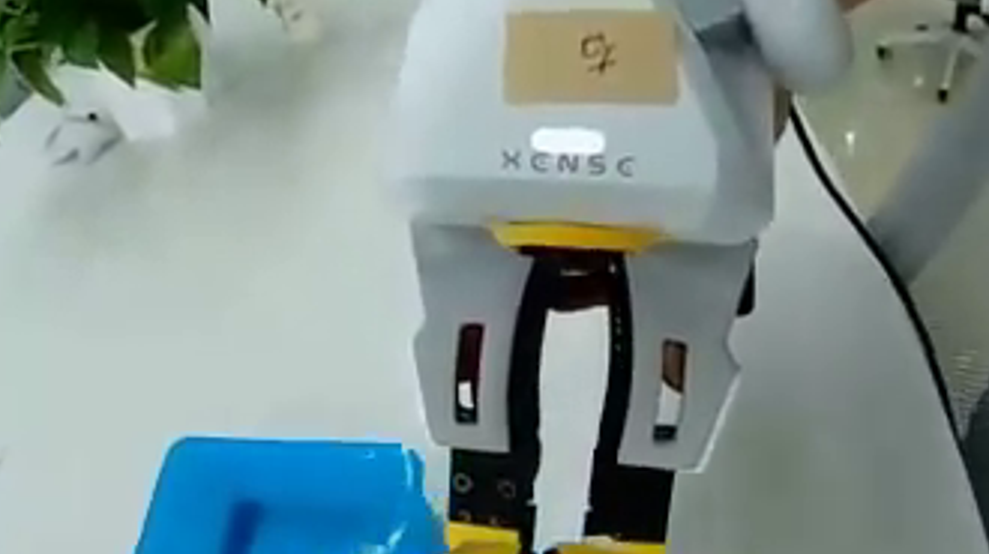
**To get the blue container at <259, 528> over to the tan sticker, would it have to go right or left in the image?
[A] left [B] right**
B

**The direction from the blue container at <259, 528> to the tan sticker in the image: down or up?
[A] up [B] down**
A

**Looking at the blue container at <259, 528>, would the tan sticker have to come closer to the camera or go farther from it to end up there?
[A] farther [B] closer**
A

